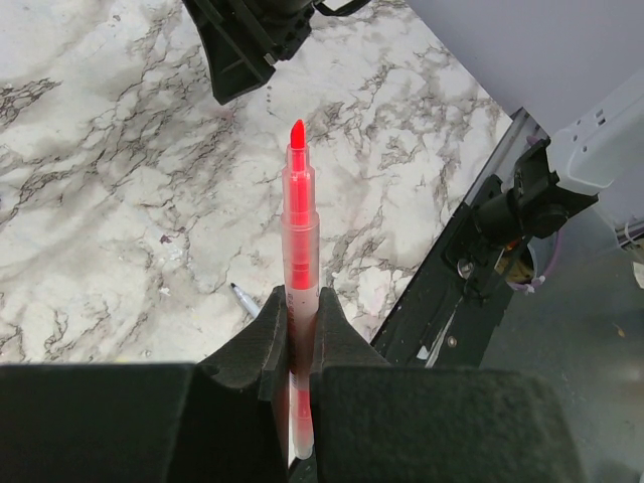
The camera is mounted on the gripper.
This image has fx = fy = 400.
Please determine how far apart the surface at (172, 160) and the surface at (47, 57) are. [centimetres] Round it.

14 centimeters

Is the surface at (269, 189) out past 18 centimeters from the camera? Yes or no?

Yes

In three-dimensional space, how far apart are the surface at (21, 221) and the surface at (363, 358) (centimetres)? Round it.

33 centimeters

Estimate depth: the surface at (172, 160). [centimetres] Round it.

37 centimeters

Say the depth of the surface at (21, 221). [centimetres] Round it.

30 centimeters

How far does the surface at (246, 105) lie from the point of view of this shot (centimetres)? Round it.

43 centimeters

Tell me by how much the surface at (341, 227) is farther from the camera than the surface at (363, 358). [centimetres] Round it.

35 centimeters

